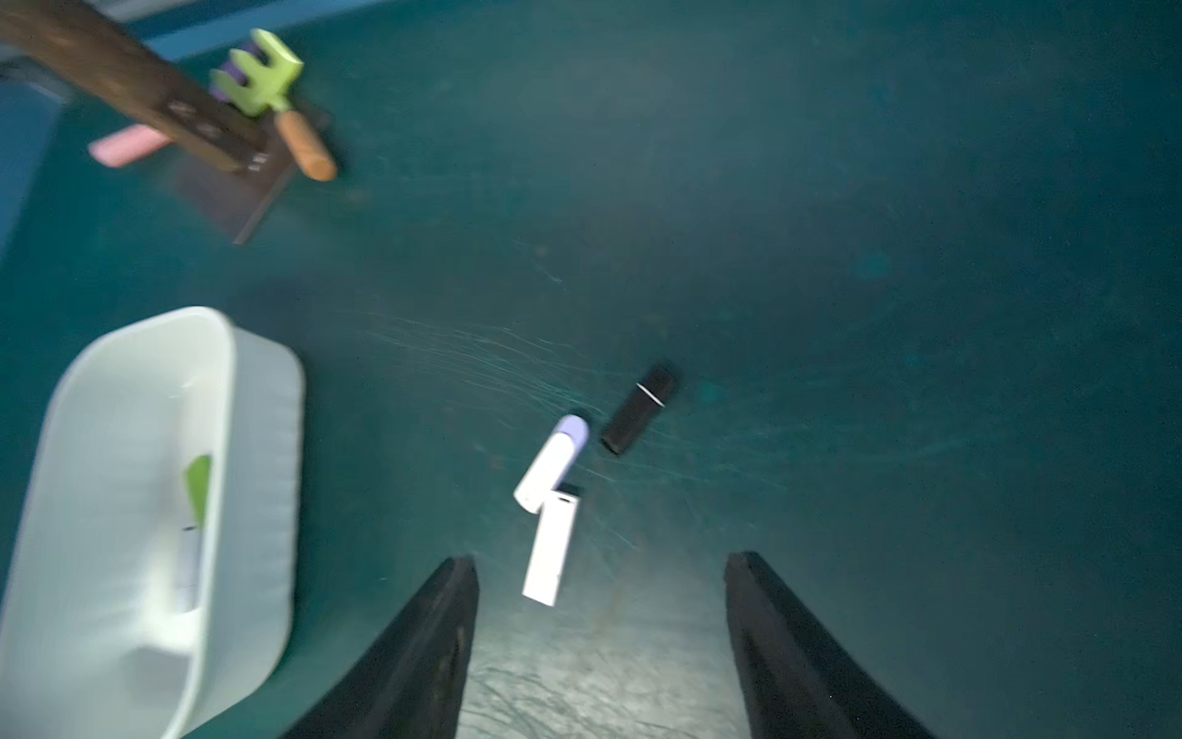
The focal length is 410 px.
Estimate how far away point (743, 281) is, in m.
0.267
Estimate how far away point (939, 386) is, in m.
0.225
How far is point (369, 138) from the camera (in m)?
0.391
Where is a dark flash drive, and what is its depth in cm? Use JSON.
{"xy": [650, 393], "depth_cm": 25.6}
